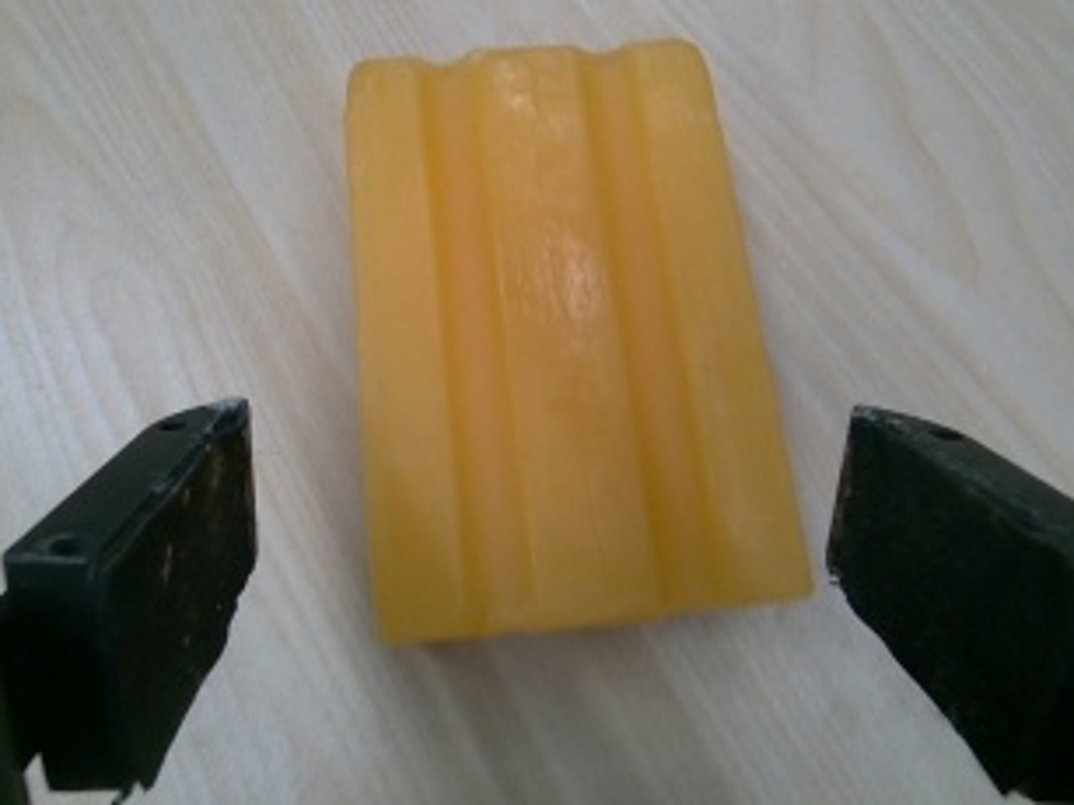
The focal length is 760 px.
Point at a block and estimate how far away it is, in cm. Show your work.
Pixel: (568, 334)
Opposite edges: (538, 47), (596, 625)
Apparent span = √((596 − 538)² + (625 − 47)²) = 581 px
True span ≈ 10.6 cm
Depth = focal length × true span ÷ apparent span = 760 × 10.6 ÷ 581 = 13.9 cm
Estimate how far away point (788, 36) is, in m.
0.180
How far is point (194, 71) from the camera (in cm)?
17.9
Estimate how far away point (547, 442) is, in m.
0.129
